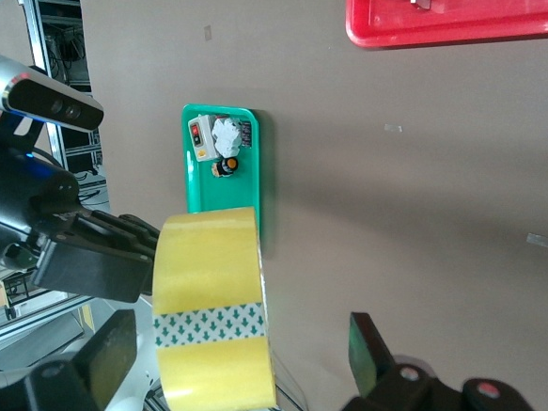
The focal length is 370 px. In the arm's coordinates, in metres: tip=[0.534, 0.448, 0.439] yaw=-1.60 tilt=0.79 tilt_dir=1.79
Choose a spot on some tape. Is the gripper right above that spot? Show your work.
Tape: pixel (213, 308)
Where the gripper would land: (246, 320)
Error right in the picture: about -0.013 m
Error up in the picture: about 0.005 m
Picture right, in the arm's axes = (cos(yaw), sin(yaw)) = (cos(-1.60), sin(-1.60)) = (-0.029, -1.000)
Picture up, in the arm's axes = (-sin(yaw), cos(yaw)) = (1.000, -0.029)
Move = error right * picture right + error up * picture up = -0.013 * (-0.029, -1.000) + 0.005 * (1.000, -0.029) = (0.005, 0.013) m
Goal = tip + move = (0.534, 0.448) + (0.005, 0.013) = (0.539, 0.461) m
Length of the move = sqrt(0.005^2 + 0.013^2) = 0.014 m
Lined up (within 0.02 m)? 0.014 < 0.02, so yes
